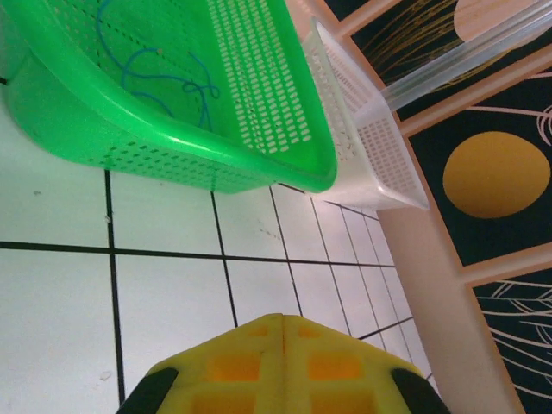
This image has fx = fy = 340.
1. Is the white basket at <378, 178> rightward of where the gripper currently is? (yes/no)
yes
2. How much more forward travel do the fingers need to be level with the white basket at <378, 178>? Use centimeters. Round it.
29 centimeters
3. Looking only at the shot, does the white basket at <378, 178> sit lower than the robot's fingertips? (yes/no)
no
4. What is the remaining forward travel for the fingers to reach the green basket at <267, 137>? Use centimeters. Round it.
27 centimeters
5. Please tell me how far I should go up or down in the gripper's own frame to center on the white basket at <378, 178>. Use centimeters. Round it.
7 centimeters down
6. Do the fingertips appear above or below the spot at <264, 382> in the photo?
above
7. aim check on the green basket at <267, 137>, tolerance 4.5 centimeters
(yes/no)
yes
